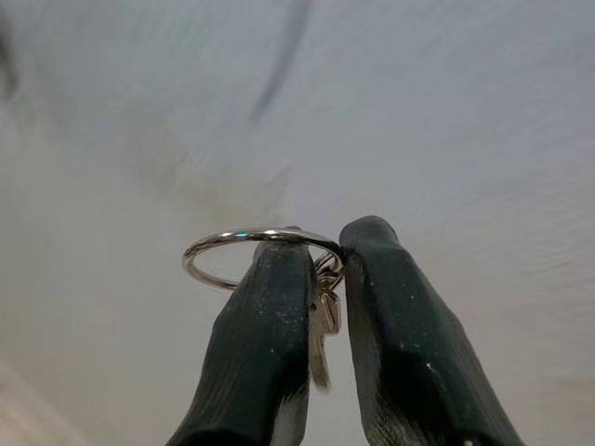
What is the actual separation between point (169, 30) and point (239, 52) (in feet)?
0.133

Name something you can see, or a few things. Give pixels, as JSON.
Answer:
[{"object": "thin metal key ring", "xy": [269, 234]}]

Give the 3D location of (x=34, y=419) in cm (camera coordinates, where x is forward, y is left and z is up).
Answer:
(91.3, 63.7, -49.3)

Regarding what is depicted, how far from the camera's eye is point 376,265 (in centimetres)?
7.3

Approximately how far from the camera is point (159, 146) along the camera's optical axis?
0.690ft

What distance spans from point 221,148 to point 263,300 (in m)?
0.135

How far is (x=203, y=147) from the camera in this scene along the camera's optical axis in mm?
193

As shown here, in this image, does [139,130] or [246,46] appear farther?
[139,130]

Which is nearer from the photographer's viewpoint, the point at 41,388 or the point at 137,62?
the point at 137,62

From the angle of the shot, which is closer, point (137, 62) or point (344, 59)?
point (344, 59)

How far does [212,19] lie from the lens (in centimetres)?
15.6

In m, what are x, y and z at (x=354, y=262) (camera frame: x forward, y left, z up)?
(0.080, -0.012, -0.010)

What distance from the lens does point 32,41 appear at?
0.232m

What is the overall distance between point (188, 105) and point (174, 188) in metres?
0.054

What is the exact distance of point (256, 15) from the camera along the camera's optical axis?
145mm

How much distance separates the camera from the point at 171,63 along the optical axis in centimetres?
17.9

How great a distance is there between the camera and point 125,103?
210 mm

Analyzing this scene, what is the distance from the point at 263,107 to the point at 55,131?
7.25 inches
